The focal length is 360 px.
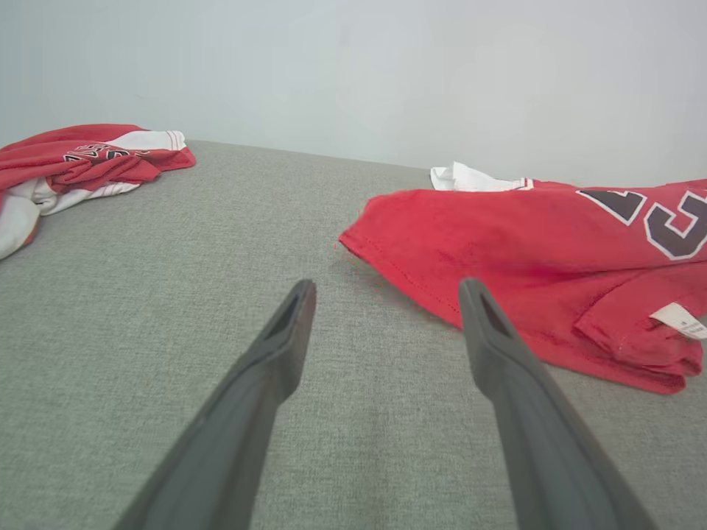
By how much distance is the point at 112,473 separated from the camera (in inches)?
5.97

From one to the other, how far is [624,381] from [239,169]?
381 millimetres

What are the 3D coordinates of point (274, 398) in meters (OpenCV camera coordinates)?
(-0.017, 0.029, 0.076)

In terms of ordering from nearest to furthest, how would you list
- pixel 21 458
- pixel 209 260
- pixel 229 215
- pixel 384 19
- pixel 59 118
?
pixel 21 458
pixel 209 260
pixel 229 215
pixel 384 19
pixel 59 118

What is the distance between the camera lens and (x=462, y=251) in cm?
23.2

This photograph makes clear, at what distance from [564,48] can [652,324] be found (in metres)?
0.531

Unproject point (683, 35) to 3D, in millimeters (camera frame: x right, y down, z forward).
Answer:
(539, -379, 520)

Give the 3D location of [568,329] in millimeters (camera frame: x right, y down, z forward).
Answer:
(139, 42, 215)

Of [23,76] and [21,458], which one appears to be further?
[23,76]

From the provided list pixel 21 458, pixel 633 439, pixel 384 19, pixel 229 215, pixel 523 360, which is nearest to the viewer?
pixel 523 360

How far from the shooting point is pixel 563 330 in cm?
21.5

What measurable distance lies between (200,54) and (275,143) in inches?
6.51

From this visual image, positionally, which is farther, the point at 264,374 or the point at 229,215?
the point at 229,215

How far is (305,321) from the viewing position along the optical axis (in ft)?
0.307

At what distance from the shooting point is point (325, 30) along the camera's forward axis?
1.785ft

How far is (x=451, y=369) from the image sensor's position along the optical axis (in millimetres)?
199

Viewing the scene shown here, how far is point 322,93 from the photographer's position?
0.591 metres

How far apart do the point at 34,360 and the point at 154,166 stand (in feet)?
0.703

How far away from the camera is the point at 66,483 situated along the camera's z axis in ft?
0.484

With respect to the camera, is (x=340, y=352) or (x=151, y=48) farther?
(x=151, y=48)

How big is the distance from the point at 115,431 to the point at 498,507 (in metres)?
0.179

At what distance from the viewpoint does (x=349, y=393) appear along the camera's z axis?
0.605 feet

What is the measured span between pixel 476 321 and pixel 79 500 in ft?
0.575
